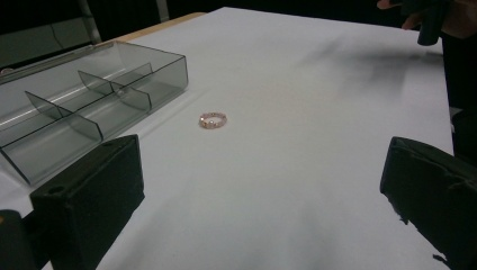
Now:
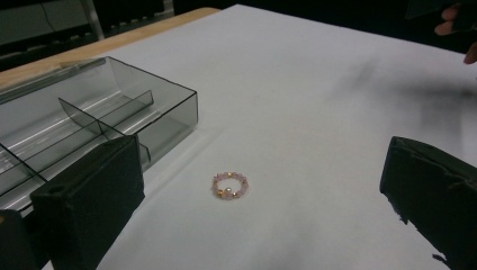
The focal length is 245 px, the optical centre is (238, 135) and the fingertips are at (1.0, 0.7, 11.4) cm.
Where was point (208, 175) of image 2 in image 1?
[195, 116]
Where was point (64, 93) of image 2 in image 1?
[82, 68]
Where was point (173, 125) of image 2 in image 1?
[168, 88]
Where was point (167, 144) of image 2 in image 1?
[164, 99]
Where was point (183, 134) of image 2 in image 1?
[177, 93]
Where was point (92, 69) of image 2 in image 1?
[103, 50]
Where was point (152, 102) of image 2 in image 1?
[151, 72]
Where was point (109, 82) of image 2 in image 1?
[117, 62]
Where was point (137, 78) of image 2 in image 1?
[139, 54]
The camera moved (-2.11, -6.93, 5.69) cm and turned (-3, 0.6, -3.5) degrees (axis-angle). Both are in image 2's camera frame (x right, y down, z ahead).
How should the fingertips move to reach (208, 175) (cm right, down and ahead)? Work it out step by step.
Same point in image 1: (195, 116)
Lens distortion: small
With the camera's turn undone = (195, 116) rotated by (3, -0.6, 3.5) degrees = (194, 100)
Disparity in y = 100 - 175 = -75 px
Pixels from centre = 100 - 135 = -35 px
Depth = (focal length · move down - pixels from centre · move ahead) / disparity = (245 · (-6.93) - (-35) · 5.69) / (-75) = (-1697.85 - (-199.15)) / (-75) = -1498.7 / (-75) = 20.0 cm
Right of the camera = (x - centre x) · depth / focal length = (208 - 238) · 20.0 / 245 = -2.4 cm
Down from the camera = (y - centre y) · depth / focal length = (175 - 135) · 20.0 / 245 = 3.3 cm
Offset = (right, down, depth) - fingertips = (-2.4, 3.3, 20.0) - (1.0, 0.7, 11.4) = (-3.4, 2.6, 8.6) cm
Between the fingers? no
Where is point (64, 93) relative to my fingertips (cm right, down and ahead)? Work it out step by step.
Same point in image 1: (82, 68)
Lens distortion: small
With the camera's turn undone = (82, 68) rotated by (3, -0.6, 3.5) degrees = (81, 44)
Disparity in y = 44 - 93 = -49 px
Pixels from centre = 44 - 135 = -91 px
Depth = (focal length · move down - pixels from centre · move ahead) / disparity = (245 · (-6.93) - (-91) · 5.69) / (-49) = (-1697.85 - (-517.79)) / (-49) = -1180.06 / (-49) = 24.1 cm
Right of the camera ≈ -17.3 cm
Down from the camera ≈ -4.1 cm
Offset = (right, down, depth) - fingertips = (-17.3, -4.1, 24.1) - (1.0, 0.7, 11.4) = (-18.3, -4.8, 12.7) cm
Between the fingers? no
